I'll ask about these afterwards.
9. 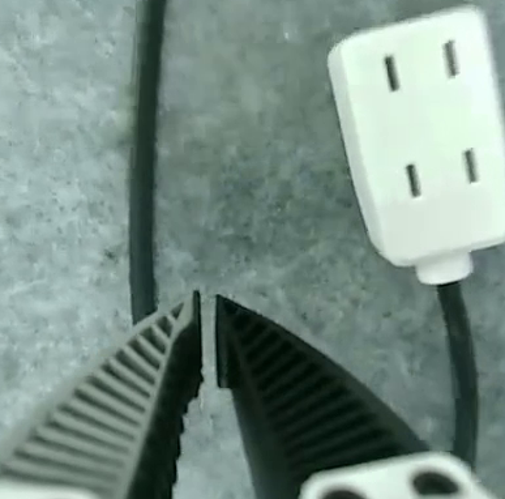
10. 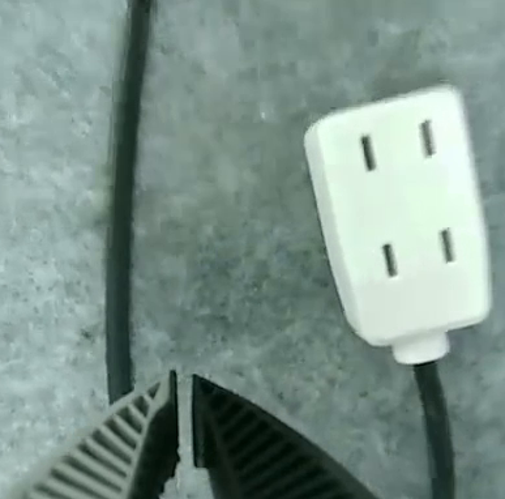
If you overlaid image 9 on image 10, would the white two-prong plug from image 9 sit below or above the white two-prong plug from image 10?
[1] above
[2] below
1
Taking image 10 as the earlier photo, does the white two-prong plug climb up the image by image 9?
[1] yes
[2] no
1
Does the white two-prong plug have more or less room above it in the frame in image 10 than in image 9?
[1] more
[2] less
1
